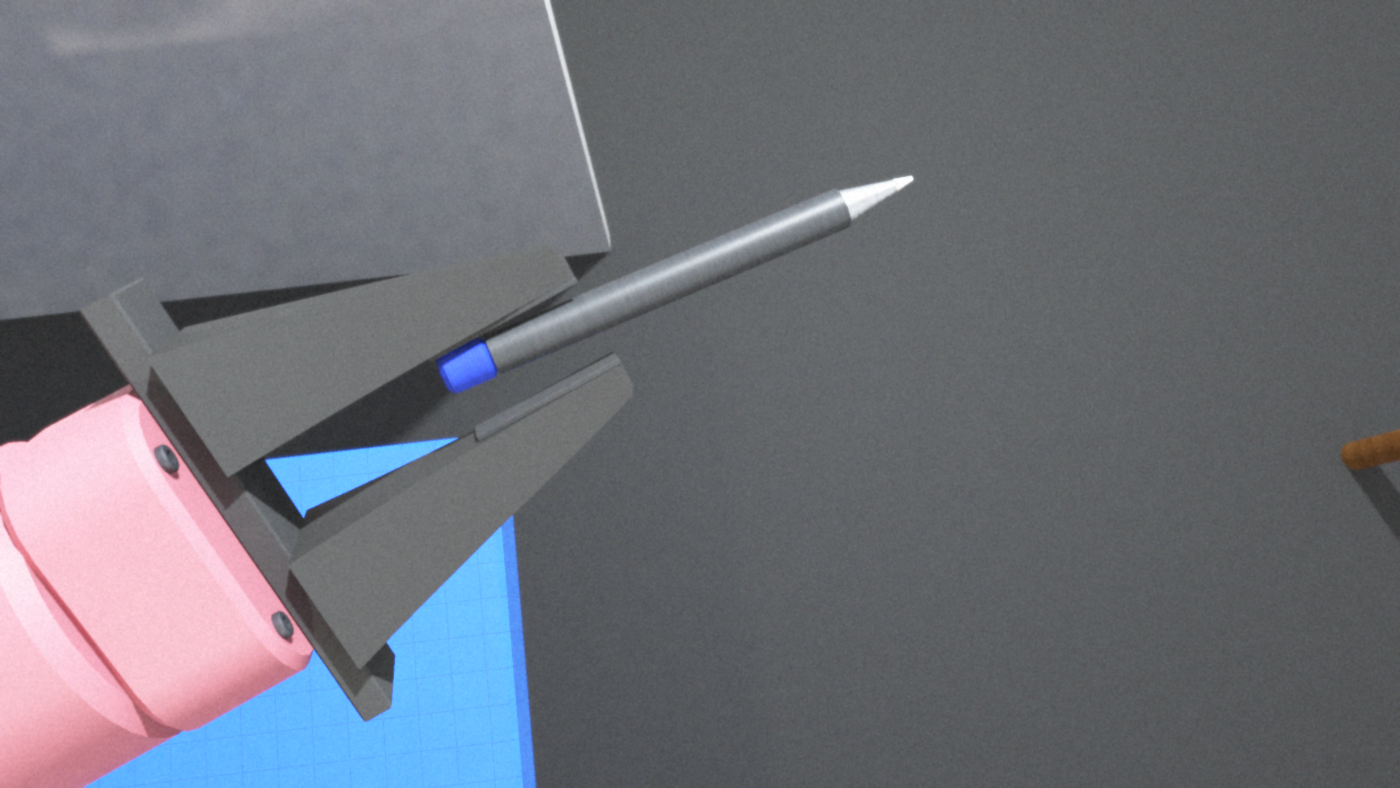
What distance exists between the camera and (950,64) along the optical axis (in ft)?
4.001

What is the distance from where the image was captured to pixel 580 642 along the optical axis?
1.107 meters

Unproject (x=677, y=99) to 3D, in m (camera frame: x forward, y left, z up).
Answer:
(1.214, 0.024, 0.315)

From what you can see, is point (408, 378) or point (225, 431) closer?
point (225, 431)

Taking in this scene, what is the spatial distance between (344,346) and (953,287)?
1035 mm

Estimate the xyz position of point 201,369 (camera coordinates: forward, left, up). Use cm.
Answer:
(18.6, 8.2, 0.4)

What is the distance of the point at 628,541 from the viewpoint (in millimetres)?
1126

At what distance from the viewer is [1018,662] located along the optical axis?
43.37 inches

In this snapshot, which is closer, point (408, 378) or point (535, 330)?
point (535, 330)

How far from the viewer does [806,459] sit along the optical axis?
3.740 ft

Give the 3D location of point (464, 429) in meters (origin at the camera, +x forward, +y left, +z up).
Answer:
(1.148, 0.238, -0.036)

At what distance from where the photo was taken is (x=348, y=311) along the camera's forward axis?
19.5cm

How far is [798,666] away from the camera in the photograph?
1.102 metres

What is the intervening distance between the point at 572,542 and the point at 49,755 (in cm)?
94.9

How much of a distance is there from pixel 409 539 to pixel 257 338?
4.4cm

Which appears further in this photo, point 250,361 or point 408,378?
point 408,378

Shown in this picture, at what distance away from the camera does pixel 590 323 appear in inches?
8.19

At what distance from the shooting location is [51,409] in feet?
3.786

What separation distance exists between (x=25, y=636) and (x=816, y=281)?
1037 mm

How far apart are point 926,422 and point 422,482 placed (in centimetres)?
98.3

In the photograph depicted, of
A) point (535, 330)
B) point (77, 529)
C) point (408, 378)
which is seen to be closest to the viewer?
point (77, 529)

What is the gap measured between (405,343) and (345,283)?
1.033 m

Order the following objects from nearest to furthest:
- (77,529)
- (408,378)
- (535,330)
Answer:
(77,529) → (535,330) → (408,378)
